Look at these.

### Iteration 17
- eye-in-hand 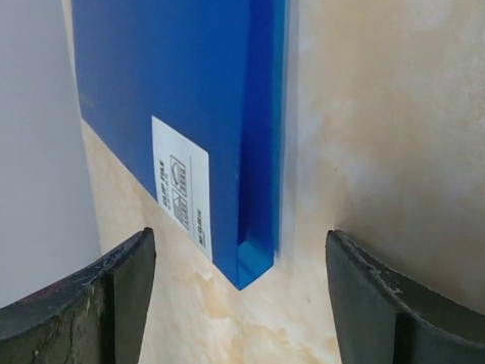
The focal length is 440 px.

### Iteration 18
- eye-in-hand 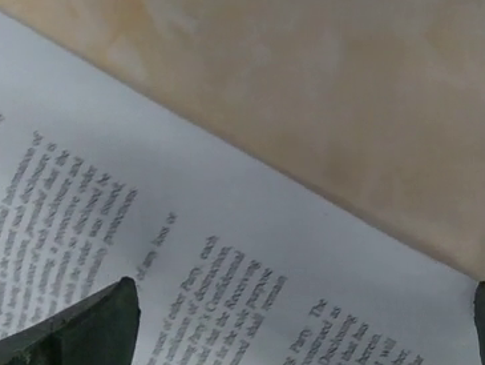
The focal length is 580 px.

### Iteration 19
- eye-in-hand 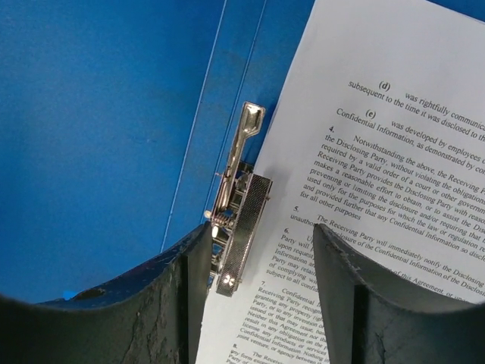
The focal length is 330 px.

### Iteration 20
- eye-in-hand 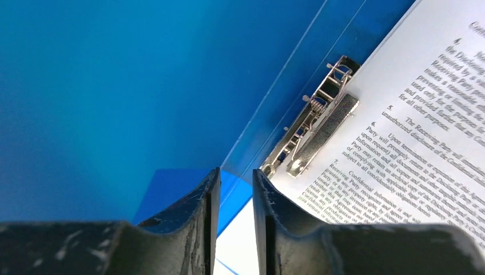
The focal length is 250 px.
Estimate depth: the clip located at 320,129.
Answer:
That's 16.6 cm.
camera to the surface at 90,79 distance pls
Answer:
Around 19.2 cm.
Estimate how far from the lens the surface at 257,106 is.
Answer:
17.2 cm or so.
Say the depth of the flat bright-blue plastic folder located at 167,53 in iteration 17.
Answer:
I'd estimate 21.1 cm.
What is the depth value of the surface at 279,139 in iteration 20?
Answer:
The surface at 279,139 in iteration 20 sits about 17.7 cm away.
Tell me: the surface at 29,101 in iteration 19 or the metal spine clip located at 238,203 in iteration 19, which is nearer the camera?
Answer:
The nearer one is the metal spine clip located at 238,203 in iteration 19.
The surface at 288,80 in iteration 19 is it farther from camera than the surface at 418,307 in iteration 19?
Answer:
Yes.
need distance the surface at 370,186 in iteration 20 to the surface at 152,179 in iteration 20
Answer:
Just about 17.6 cm.
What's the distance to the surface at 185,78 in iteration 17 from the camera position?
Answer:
About 19.5 cm from the camera.
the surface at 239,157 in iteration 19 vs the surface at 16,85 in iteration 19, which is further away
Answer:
It would be the surface at 16,85 in iteration 19.
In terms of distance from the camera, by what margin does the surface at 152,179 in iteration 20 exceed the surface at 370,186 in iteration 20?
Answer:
5.1 cm behind.
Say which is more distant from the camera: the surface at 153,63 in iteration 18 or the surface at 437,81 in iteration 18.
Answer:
The surface at 153,63 in iteration 18 is more distant.
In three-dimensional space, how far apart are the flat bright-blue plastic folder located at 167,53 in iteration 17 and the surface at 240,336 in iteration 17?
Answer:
About 15.4 cm apart.
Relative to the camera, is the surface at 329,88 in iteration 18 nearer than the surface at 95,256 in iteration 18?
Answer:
Yes.
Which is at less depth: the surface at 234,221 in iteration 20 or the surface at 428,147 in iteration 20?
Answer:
Going with the surface at 428,147 in iteration 20.
